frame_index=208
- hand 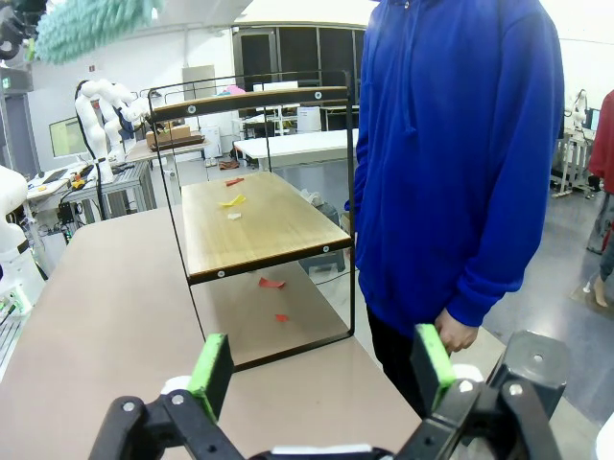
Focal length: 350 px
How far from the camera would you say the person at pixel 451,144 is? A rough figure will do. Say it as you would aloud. four hundred six millimetres
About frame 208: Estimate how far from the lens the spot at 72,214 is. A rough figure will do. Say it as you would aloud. two thousand three millimetres
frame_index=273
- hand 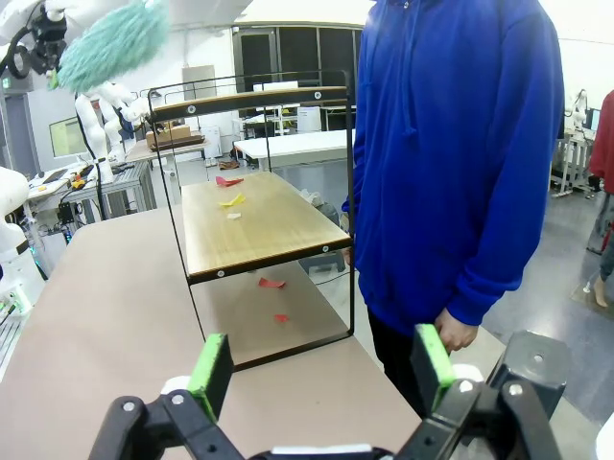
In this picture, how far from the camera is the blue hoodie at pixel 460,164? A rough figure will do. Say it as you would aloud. four hundred sixteen millimetres
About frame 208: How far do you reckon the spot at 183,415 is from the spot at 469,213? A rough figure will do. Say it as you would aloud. four hundred forty-four millimetres
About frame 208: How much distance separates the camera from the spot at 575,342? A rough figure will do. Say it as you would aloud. one thousand three hundred forty-three millimetres
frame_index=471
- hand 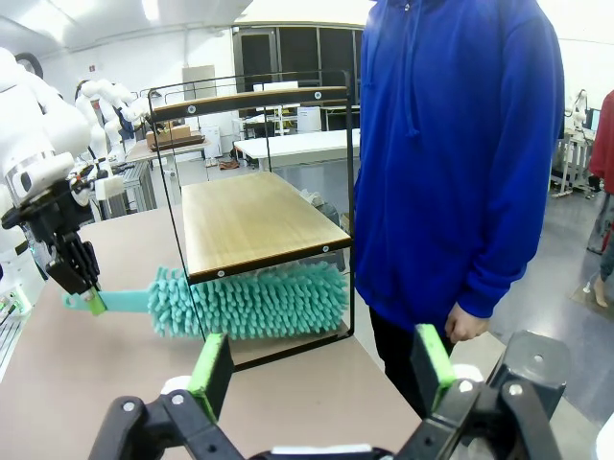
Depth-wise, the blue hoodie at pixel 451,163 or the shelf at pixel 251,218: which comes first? the blue hoodie
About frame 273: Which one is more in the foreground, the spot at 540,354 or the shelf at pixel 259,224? the shelf at pixel 259,224
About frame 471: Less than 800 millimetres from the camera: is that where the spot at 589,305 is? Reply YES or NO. NO
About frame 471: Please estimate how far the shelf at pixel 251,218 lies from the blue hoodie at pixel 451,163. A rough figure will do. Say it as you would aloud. two hundred ninety-five millimetres
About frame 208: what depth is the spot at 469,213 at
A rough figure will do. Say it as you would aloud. four hundred forty millimetres
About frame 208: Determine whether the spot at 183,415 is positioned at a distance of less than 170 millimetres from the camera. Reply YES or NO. YES
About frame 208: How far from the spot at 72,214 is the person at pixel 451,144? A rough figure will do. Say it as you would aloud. two thousand four hundred twenty millimetres
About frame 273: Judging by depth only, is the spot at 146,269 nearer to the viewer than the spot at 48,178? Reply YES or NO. YES
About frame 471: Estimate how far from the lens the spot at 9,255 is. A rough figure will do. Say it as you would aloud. seven hundred nine millimetres
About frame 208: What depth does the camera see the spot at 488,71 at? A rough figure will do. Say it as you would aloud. three hundred forty millimetres
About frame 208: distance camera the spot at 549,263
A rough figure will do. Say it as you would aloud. two thousand forty-seven millimetres
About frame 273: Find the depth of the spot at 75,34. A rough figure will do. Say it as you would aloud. three thousand six hundred thirty-five millimetres
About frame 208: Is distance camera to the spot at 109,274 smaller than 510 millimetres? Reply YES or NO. NO
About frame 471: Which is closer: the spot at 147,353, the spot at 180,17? the spot at 147,353
